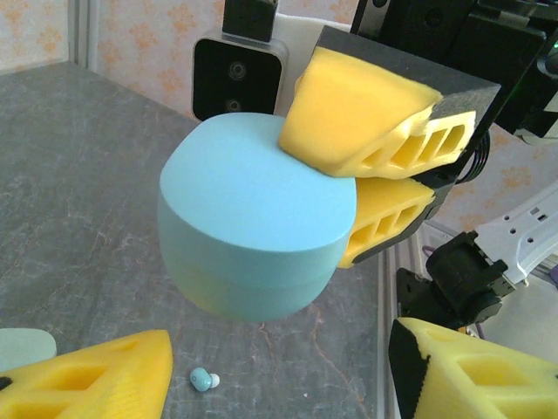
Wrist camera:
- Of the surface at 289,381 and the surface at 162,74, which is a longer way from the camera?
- The surface at 162,74
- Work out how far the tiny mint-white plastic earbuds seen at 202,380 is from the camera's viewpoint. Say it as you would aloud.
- Thirty-one centimetres
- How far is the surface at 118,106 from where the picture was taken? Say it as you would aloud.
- Sixty-three centimetres
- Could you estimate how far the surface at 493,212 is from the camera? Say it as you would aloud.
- Sixty-nine centimetres
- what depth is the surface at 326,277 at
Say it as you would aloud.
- Seven centimetres
